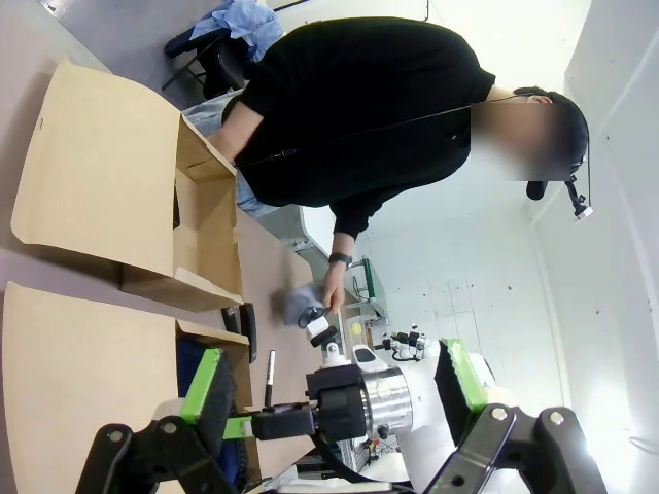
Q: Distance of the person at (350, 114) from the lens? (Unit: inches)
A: 28.3 inches.
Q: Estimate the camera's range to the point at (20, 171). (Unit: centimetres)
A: 28.2 centimetres.
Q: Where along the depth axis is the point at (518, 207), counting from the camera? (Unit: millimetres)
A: 3591 millimetres.
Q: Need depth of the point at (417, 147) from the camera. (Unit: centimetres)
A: 76.4 centimetres.
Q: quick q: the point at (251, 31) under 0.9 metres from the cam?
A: No.
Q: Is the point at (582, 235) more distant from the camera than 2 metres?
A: Yes.
